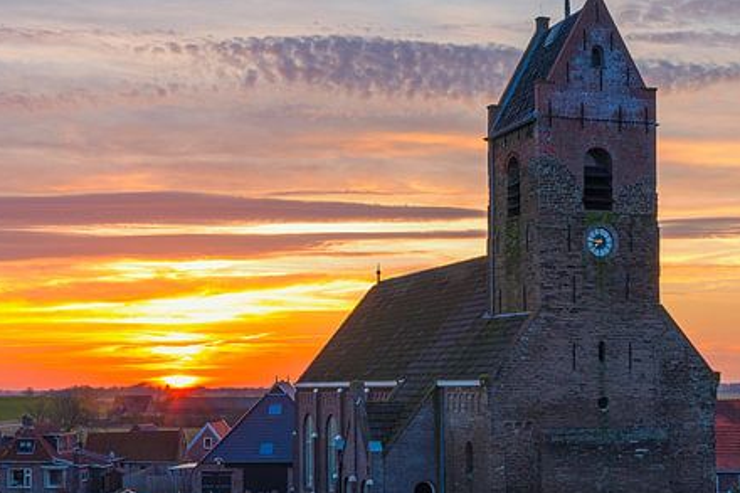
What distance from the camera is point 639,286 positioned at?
4415cm

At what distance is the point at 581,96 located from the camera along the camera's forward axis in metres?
44.4

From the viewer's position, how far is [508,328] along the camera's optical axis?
44365 mm

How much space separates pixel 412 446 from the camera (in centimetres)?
4624

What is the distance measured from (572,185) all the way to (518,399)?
27.3 ft

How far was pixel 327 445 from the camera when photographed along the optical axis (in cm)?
6147

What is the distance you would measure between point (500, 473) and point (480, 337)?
669cm

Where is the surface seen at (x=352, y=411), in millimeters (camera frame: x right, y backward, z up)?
(-764, -50057, -7161)

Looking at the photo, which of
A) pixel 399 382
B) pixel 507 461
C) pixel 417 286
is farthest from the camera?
pixel 417 286

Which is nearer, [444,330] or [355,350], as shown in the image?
[444,330]

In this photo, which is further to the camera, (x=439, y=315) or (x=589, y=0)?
(x=439, y=315)

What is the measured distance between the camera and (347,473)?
160ft

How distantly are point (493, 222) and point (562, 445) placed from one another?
32.4 feet

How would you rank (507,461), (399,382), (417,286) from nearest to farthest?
1. (507,461)
2. (399,382)
3. (417,286)

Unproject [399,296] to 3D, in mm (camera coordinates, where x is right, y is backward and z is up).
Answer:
(1564, -61898, -2707)

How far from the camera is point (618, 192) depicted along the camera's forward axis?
44439mm

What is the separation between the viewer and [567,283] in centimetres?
4324

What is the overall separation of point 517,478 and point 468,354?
243 inches

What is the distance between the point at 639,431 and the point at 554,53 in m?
14.8

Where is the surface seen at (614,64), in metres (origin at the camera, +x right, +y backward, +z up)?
(9.29, -45.06, 6.87)

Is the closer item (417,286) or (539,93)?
(539,93)

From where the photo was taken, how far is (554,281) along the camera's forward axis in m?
43.1

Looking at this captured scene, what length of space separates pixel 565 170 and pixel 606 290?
4.71m
